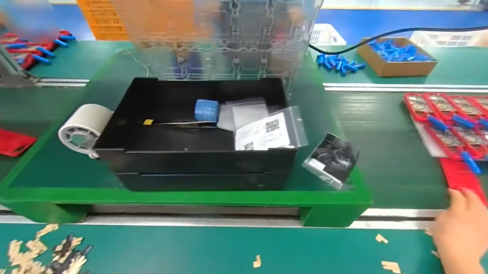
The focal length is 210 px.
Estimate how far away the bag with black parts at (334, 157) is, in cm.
38.7
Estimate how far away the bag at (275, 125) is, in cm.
30.0
